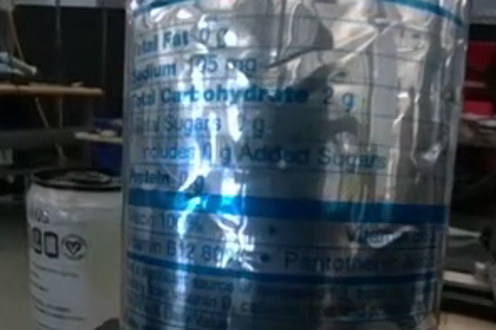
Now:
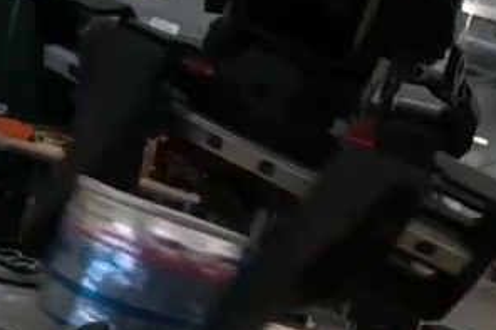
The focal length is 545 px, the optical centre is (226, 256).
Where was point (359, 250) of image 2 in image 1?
moved
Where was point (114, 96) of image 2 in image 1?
moved
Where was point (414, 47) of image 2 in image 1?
moved
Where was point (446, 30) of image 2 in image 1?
moved
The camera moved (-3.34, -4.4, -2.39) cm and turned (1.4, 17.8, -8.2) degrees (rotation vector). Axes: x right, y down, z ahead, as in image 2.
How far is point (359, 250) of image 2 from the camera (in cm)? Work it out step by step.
Same point in image 1: it moved, so can't triangulate
Depth ~ 16.6 cm
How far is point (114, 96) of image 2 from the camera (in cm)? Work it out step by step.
Same point in image 1: it moved, so can't triangulate
Depth ~ 16.6 cm
